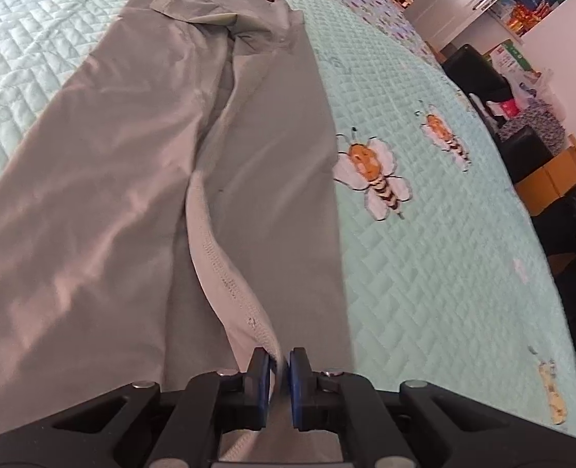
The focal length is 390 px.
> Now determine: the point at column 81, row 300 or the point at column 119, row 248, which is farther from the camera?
the point at column 119, row 248
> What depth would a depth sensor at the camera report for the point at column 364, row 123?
about 45 cm
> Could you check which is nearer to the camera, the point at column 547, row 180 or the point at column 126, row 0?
the point at column 126, row 0
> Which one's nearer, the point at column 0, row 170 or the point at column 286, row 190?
the point at column 0, row 170
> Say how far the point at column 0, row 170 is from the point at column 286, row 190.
about 20 cm
